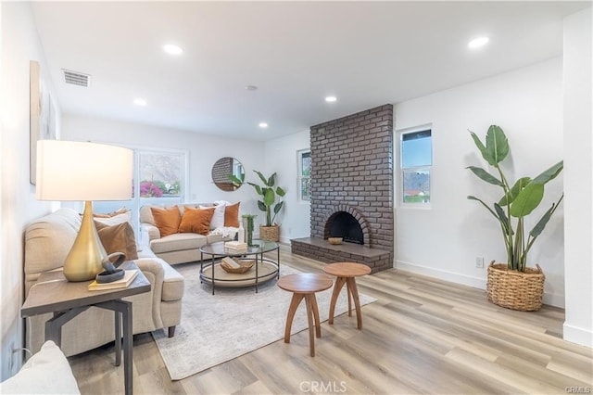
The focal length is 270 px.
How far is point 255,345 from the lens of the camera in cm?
198

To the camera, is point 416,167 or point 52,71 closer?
point 52,71

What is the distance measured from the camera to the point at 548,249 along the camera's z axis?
8.68 ft

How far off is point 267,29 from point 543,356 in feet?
10.00

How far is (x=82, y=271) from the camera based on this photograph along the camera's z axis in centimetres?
142

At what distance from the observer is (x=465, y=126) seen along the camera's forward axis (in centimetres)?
324

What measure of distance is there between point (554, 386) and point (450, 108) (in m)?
2.85

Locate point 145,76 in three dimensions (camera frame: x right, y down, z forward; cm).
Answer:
(-163, -130, 294)

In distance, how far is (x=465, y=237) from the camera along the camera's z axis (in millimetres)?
3232

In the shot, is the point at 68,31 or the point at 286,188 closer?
the point at 68,31

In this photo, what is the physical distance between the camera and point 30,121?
1854 mm

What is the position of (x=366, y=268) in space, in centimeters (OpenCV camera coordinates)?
(58, 59, 228)

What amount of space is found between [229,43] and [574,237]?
306 centimetres

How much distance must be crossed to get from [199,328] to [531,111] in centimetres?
374

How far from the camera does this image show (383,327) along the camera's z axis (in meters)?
2.24

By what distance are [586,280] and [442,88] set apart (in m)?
2.39

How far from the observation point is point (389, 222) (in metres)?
3.94

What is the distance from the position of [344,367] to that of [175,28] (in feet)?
8.85

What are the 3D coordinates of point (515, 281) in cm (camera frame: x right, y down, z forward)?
(201, 77, 251)

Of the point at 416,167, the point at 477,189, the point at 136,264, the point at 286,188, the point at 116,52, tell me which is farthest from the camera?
the point at 286,188

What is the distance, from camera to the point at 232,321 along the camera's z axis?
235 cm

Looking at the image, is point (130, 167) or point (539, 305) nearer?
point (130, 167)

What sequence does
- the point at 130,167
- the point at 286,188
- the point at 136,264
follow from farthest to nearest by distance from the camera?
the point at 286,188, the point at 136,264, the point at 130,167
